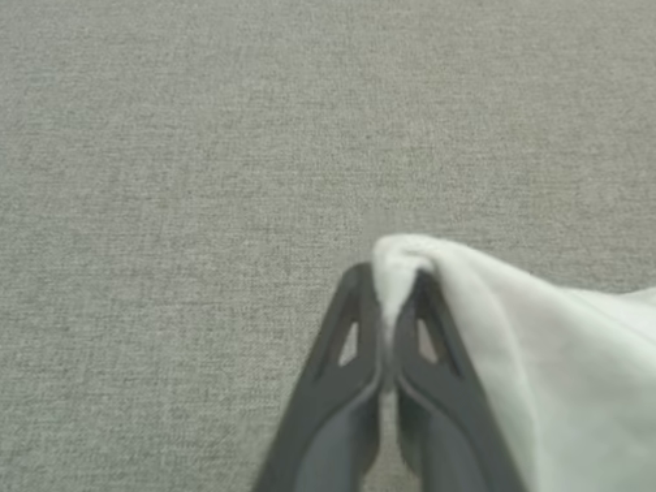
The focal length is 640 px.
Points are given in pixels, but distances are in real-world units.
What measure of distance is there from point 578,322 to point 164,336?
0.13 m

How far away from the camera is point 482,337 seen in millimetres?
96

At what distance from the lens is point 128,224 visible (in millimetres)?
216

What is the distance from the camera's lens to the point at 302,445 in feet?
0.23

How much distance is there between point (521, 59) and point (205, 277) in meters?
0.18

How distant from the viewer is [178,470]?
0.17m

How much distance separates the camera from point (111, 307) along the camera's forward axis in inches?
7.67

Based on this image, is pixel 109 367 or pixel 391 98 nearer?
pixel 109 367

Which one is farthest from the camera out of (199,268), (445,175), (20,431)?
(445,175)

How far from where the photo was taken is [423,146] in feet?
0.79

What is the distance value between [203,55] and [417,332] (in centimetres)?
22.7

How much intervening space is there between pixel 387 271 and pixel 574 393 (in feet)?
0.12

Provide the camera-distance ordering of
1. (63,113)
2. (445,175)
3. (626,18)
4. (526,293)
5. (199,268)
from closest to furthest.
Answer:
1. (526,293)
2. (199,268)
3. (445,175)
4. (63,113)
5. (626,18)

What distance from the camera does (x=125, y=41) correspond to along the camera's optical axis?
29.2 centimetres

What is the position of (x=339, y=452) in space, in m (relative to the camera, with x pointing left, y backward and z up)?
(-0.001, -0.072, -0.023)

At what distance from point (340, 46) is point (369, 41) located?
14 millimetres

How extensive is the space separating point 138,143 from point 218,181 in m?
0.04

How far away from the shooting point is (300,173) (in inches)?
9.07

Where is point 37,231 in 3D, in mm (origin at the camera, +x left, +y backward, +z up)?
(96, -215, 5)

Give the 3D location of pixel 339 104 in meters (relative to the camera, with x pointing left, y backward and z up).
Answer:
(-0.005, -0.257, 0.058)

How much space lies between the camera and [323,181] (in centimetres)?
22.8

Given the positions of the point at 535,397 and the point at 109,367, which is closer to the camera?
the point at 535,397

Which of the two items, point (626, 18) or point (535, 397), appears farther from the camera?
point (626, 18)
